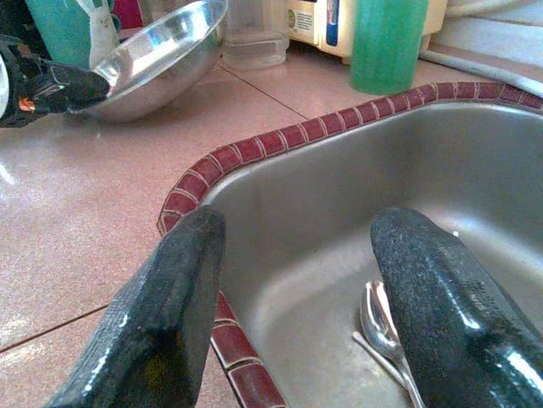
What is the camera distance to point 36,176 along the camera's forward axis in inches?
9.17

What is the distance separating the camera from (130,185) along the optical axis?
216 millimetres

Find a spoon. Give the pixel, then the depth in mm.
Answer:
(382, 323), 287 mm

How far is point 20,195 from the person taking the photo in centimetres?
21.5

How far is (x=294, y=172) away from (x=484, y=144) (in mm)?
194

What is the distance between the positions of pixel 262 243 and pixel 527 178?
0.249 metres

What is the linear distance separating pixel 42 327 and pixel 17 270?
0.044 metres

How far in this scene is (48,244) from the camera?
177 millimetres

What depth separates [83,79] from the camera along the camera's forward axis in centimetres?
26.1

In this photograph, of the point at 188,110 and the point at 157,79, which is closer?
the point at 157,79

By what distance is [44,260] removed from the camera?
168 mm

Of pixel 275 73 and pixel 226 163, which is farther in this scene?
pixel 275 73

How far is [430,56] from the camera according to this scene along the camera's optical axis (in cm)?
37.4

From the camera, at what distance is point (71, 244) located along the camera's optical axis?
17.6 cm

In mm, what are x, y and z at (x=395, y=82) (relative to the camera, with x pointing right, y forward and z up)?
(111, 307, 106)

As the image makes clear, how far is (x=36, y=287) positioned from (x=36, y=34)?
1.217 feet

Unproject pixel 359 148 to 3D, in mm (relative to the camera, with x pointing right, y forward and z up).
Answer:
(76, 299, 45)

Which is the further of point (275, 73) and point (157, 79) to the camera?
point (275, 73)
